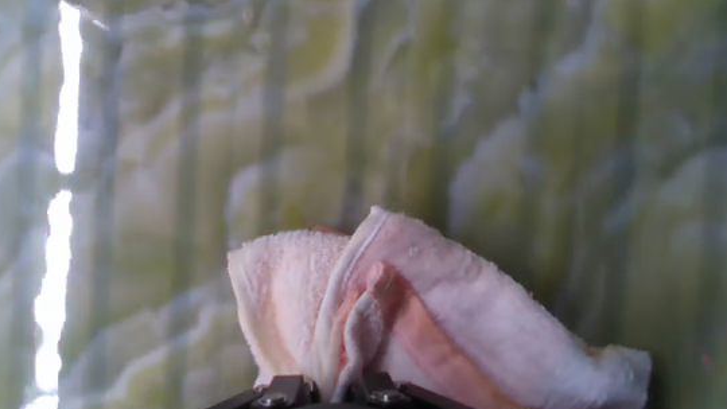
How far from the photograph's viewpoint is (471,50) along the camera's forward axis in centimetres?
28.1

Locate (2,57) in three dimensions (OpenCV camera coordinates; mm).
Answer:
(-178, -73, 296)

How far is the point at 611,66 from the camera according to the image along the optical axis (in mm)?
278

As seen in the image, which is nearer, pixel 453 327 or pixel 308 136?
pixel 453 327

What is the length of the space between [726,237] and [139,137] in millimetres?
273

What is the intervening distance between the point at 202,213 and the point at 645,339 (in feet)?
0.695

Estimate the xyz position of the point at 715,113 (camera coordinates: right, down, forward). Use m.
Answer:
(0.155, -0.040, 0.275)

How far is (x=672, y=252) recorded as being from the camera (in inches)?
10.91

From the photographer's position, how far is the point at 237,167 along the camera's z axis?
289 millimetres

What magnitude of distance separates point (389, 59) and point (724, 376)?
0.207m

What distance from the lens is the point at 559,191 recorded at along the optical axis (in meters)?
0.279

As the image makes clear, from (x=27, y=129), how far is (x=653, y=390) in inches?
12.56

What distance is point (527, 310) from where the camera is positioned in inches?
8.00

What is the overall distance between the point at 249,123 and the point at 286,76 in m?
0.028

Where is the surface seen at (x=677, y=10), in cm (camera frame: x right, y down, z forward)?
(13.8, -8.6, 27.6)

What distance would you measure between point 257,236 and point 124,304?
2.93 inches

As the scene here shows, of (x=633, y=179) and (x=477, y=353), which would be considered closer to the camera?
(x=477, y=353)

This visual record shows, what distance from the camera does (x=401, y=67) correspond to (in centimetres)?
28.4

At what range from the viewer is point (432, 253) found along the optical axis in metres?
0.202

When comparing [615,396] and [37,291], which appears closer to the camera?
[615,396]

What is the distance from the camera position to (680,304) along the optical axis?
0.277 meters
